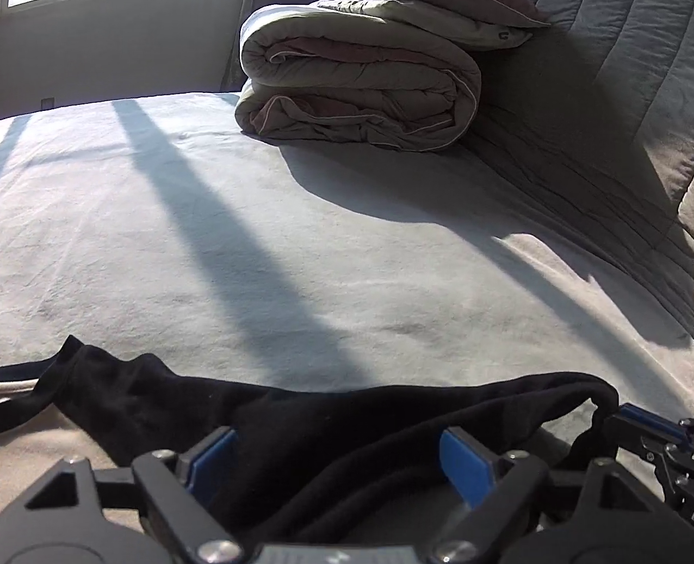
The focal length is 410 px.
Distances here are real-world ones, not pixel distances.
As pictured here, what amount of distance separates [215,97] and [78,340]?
1025 millimetres

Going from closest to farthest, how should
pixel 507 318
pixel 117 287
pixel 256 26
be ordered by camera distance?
pixel 117 287 < pixel 507 318 < pixel 256 26

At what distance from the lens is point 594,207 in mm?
596

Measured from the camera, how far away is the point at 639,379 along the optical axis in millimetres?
332

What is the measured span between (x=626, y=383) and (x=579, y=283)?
0.537 feet

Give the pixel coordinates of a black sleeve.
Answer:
[322,445]

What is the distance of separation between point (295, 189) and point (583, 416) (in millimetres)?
437

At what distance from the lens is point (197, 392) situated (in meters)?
0.228

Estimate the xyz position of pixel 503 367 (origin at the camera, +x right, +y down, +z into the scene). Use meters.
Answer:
(0.132, 0.069, 0.319)

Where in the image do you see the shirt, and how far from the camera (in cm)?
[17, 461], 16.9 cm

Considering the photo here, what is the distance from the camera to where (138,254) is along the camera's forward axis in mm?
364

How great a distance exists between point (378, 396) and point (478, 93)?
2.493ft

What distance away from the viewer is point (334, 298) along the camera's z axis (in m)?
0.355

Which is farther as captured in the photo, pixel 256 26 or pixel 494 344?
pixel 256 26

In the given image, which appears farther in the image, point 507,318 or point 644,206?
point 644,206

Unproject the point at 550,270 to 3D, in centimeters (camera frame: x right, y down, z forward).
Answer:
(25.6, -2.1, 46.9)

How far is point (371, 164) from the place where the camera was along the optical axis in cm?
67.8

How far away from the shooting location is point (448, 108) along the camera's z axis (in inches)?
30.62

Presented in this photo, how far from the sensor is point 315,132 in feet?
2.446
